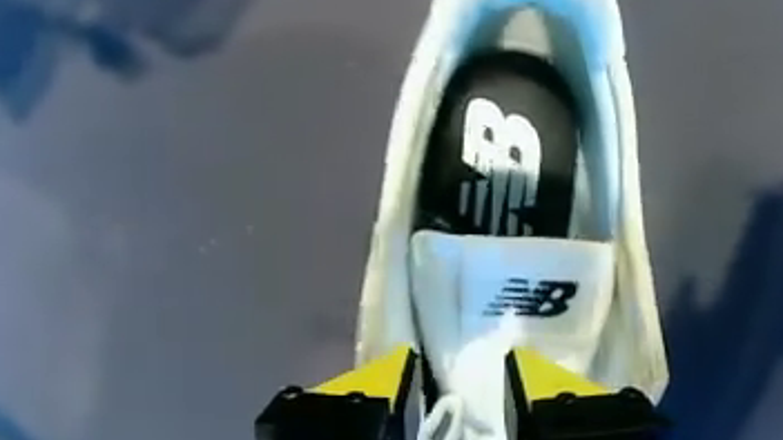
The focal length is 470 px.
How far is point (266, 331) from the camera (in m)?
0.210
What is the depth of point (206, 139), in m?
0.219
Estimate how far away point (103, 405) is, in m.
0.202
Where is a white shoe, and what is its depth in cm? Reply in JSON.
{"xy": [525, 242], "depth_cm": 11.5}
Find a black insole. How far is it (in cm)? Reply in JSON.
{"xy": [500, 164], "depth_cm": 17.8}
